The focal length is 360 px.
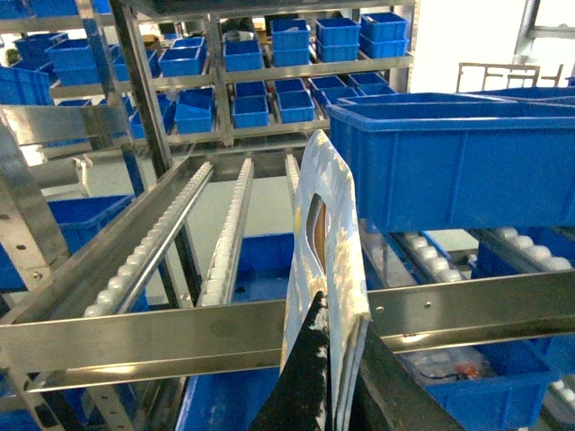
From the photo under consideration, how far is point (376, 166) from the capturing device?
0.531m

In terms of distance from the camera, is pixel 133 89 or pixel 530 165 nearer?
pixel 530 165

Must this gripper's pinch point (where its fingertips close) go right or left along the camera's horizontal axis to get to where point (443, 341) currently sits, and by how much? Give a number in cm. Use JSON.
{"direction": "right", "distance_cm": 17.7}

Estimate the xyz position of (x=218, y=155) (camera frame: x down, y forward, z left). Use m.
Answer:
(-0.233, 1.257, 0.270)

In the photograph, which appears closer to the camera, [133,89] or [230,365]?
[230,365]

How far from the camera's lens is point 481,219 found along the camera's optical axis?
56.9cm

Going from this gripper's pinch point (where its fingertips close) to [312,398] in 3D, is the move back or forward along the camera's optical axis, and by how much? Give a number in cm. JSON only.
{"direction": "back", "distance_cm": 3.7}

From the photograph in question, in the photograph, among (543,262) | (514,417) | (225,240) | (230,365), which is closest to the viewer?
(230,365)

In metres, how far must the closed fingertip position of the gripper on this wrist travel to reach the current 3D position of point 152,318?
0.390

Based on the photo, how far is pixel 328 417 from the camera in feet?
0.219

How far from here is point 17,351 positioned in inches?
16.71

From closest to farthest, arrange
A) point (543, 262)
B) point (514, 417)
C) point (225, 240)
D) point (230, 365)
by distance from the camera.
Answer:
point (230, 365)
point (543, 262)
point (225, 240)
point (514, 417)

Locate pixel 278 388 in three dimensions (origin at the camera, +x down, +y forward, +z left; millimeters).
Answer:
(30, 66, 3)

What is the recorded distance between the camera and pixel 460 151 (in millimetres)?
518

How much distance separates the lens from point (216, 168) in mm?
1247

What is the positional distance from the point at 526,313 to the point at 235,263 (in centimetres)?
42.5

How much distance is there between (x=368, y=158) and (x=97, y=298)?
0.433 meters

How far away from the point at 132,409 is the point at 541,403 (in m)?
0.946

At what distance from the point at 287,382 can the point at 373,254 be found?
1.788 ft

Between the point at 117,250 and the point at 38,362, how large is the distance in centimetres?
26.3

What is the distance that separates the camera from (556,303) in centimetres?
44.6

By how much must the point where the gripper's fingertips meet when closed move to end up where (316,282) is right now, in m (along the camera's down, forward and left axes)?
(-0.003, 0.023, 0.002)

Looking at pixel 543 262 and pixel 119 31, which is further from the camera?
pixel 119 31

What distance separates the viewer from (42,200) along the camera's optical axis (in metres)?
0.510

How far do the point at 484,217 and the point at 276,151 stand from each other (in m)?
0.832

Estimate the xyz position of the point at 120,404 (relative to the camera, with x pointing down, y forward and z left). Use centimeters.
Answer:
(35.0, 69.2, 33.9)

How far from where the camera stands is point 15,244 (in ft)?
1.690
